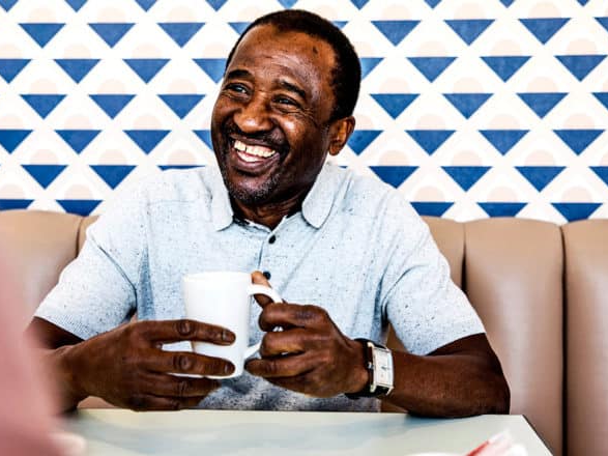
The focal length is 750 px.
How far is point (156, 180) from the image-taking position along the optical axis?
148cm

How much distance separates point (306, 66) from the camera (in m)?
1.42

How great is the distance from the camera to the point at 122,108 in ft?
6.33

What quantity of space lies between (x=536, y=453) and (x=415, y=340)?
0.42 m

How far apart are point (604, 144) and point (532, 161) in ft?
0.58

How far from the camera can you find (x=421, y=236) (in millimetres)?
1429

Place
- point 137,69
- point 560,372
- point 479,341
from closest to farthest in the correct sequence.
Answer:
point 479,341, point 560,372, point 137,69

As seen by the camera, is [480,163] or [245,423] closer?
[245,423]

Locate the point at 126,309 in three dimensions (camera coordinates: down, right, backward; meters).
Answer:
(0.15, -0.33, -1.39)

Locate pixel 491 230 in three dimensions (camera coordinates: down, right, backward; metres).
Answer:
(0.01, 0.42, -1.69)

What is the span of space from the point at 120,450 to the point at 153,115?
45.1 inches

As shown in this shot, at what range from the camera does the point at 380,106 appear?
6.17ft

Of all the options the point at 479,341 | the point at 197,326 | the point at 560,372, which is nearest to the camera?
the point at 197,326

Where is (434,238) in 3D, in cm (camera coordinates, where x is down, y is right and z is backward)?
(2, 29, -169)

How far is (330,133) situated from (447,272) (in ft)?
1.21

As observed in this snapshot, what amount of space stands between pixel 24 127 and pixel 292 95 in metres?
0.90

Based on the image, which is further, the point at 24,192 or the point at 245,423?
the point at 24,192

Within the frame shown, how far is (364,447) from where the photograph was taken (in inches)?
37.9

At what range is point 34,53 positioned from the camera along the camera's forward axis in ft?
6.37

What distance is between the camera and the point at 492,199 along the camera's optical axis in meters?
1.89

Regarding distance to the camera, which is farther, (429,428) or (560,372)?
(560,372)

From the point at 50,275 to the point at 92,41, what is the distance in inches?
25.0

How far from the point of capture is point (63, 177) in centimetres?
196
